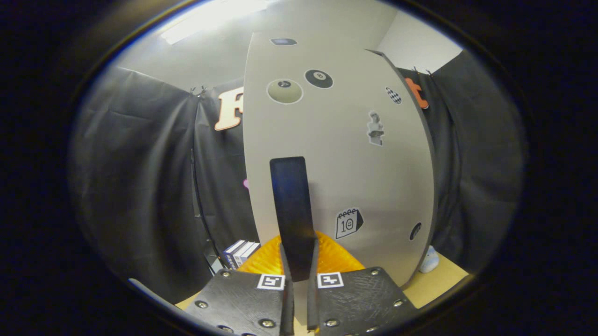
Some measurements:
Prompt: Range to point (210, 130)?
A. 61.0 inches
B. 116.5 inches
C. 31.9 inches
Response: C

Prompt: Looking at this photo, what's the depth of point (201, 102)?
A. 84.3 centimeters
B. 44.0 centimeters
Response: A

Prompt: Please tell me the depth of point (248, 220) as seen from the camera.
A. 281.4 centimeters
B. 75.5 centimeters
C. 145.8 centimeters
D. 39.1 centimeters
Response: B

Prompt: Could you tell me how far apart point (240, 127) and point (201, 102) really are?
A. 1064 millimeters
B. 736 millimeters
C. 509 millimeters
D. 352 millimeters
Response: C

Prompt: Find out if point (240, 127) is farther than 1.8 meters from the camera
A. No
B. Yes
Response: A

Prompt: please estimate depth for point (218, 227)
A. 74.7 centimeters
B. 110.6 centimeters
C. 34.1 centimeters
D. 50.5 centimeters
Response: A

